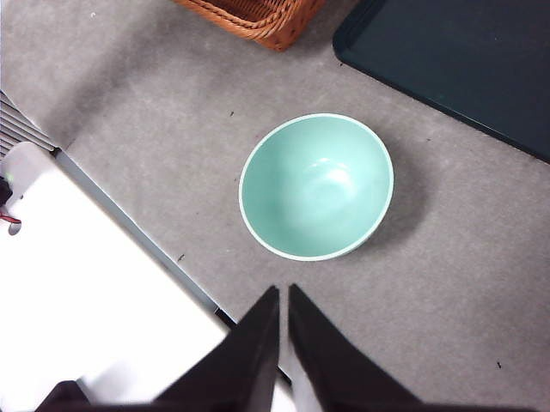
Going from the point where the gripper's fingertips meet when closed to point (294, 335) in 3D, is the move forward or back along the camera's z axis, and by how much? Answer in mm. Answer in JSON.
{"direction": "back", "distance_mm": 22}

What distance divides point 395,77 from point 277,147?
13.5 cm

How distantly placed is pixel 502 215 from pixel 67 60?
55.0 cm

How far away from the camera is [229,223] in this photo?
369mm

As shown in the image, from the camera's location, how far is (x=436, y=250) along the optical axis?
304 mm

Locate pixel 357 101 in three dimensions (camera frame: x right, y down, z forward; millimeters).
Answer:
(72, -99, 370)

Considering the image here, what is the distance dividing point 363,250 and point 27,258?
0.368 meters

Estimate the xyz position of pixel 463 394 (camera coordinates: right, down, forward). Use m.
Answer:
(0.125, 0.131, 0.269)

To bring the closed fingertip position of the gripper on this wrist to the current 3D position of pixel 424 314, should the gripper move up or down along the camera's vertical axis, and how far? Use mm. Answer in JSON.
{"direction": "down", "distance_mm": 53}

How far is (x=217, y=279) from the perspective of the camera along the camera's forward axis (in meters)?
0.353

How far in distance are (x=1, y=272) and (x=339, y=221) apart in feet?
1.271

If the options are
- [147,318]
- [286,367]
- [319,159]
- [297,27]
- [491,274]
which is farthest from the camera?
[297,27]

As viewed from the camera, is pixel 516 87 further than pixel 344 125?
Yes

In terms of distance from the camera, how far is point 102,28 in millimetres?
524

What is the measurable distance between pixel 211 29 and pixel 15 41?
34.3 cm

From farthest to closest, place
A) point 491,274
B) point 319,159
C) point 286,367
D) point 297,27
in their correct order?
point 297,27 > point 319,159 > point 286,367 > point 491,274

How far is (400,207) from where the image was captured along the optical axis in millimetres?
324

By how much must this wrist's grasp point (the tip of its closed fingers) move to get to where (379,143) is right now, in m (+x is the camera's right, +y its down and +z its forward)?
(0.068, -0.073, 0.152)

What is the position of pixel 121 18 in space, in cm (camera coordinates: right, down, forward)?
(-21.4, -24.9, 51.9)

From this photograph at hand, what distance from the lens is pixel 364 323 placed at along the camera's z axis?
0.304 metres

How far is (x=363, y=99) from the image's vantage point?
368 mm

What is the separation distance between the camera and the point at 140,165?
0.426m

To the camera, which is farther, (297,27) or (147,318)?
(297,27)

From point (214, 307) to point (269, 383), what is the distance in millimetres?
267

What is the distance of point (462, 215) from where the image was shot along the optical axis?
1.006ft

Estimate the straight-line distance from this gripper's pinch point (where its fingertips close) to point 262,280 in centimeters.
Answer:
22.2

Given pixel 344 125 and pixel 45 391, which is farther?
pixel 45 391
